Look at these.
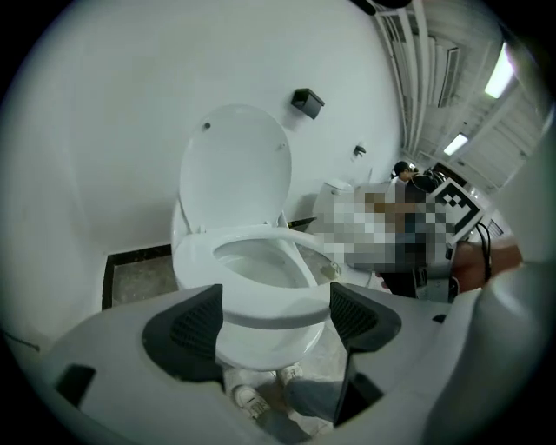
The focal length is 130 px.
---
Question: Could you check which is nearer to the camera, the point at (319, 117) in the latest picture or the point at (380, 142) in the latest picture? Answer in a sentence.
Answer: The point at (319, 117) in the latest picture is the nearer one.

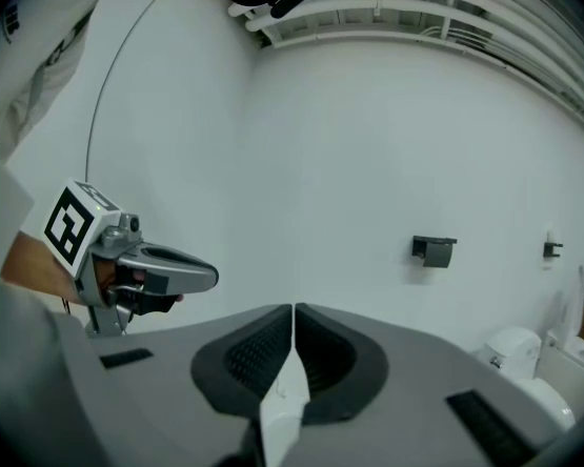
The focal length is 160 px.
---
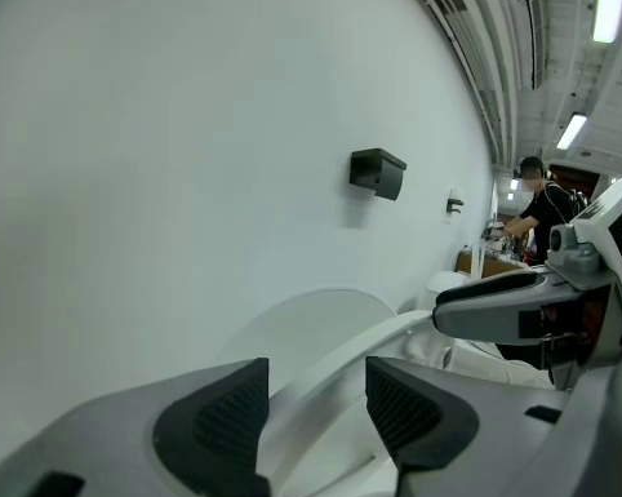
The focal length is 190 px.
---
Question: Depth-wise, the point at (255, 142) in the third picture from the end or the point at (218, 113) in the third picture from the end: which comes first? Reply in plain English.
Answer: The point at (218, 113) in the third picture from the end.

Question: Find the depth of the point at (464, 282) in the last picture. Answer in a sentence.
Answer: I'd estimate 833 millimeters.

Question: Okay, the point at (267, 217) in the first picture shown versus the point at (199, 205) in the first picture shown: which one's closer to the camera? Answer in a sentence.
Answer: It's the point at (199, 205) in the first picture shown.

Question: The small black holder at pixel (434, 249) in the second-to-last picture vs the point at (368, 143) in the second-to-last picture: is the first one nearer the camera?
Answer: yes

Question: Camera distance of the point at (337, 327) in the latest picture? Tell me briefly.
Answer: 184 millimeters or so.

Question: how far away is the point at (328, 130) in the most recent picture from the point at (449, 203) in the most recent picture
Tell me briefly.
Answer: approx 1244 millimeters

